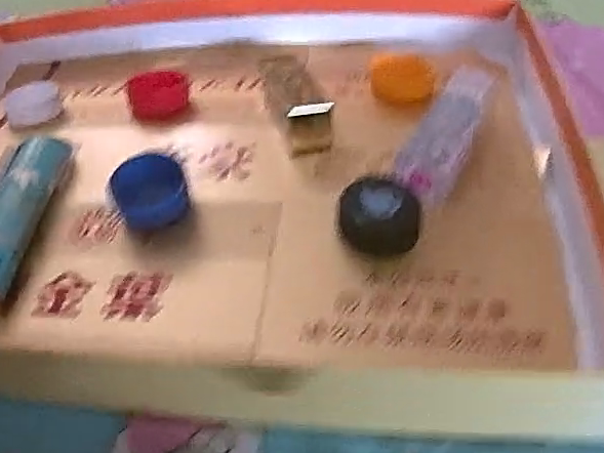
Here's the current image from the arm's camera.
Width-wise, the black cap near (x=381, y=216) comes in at 0.029 m.
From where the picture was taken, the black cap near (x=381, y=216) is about 0.205 m away.
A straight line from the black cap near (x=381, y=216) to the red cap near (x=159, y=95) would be 0.126 m long.
